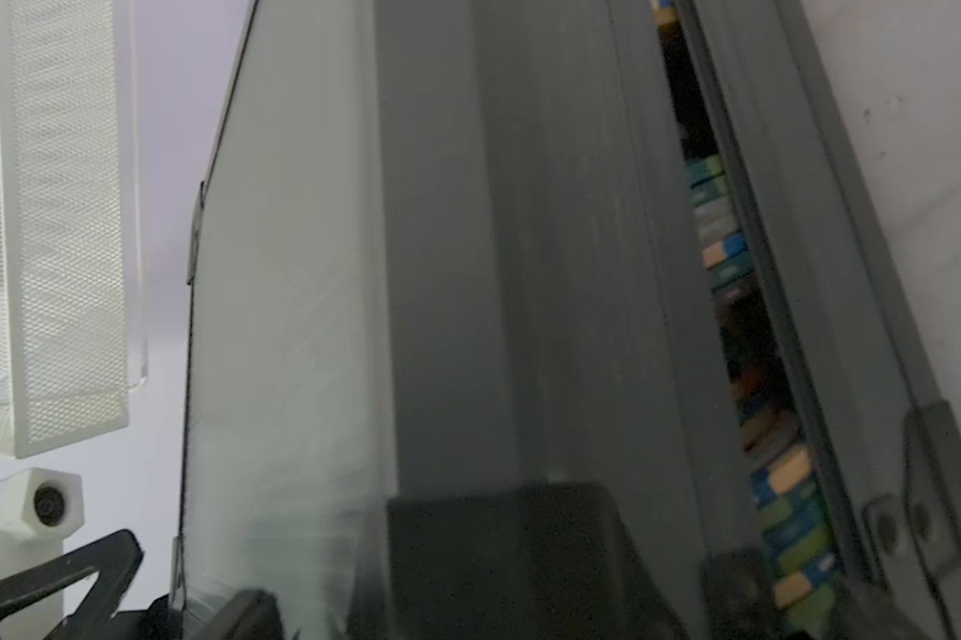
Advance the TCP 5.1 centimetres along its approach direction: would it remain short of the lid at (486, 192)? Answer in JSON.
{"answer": false}
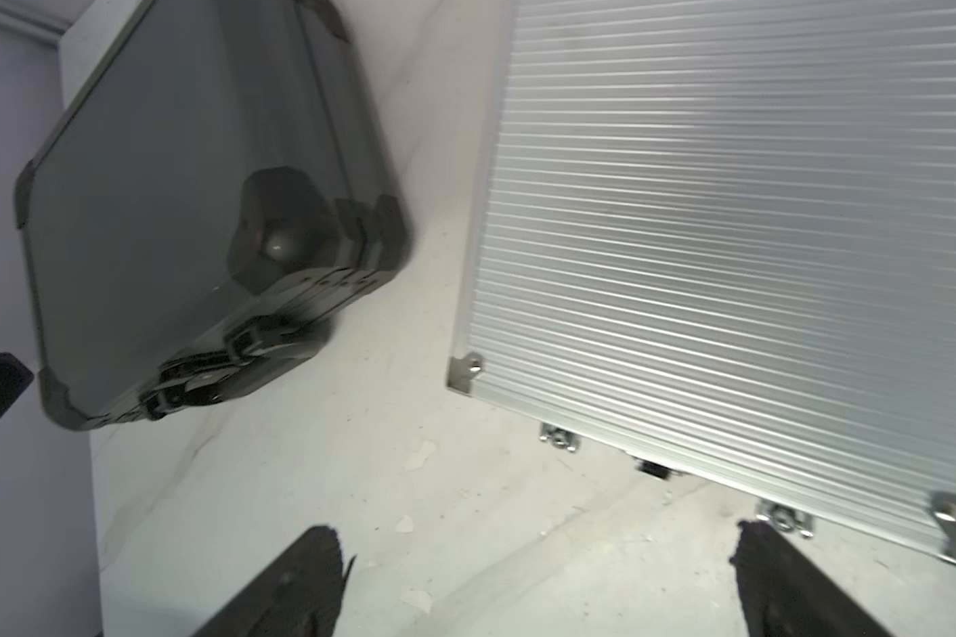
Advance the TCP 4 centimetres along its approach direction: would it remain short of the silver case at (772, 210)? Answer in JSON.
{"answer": true}
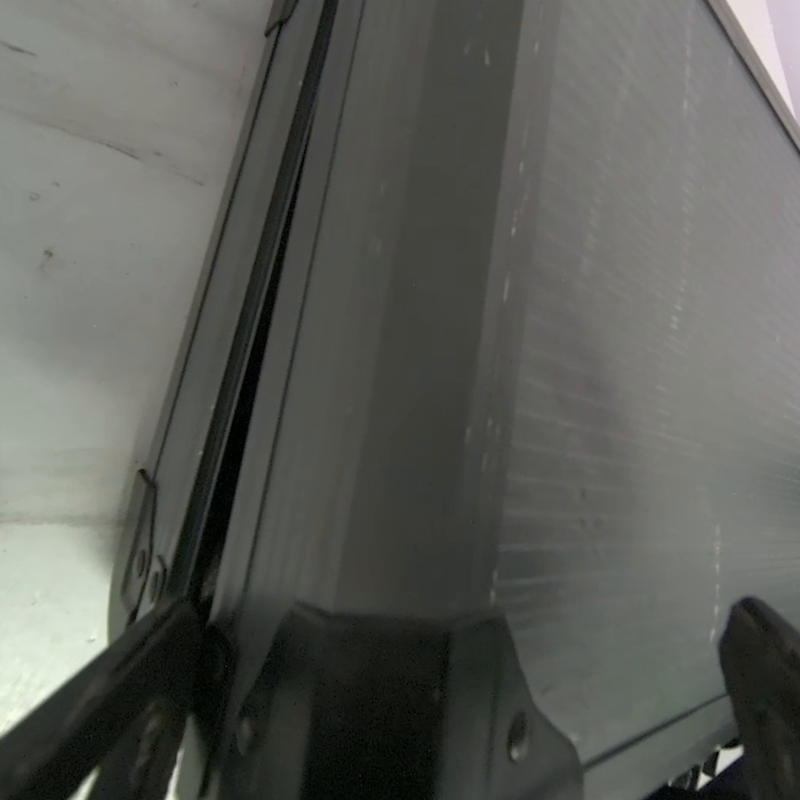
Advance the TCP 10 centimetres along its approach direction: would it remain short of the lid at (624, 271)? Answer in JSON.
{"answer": false}
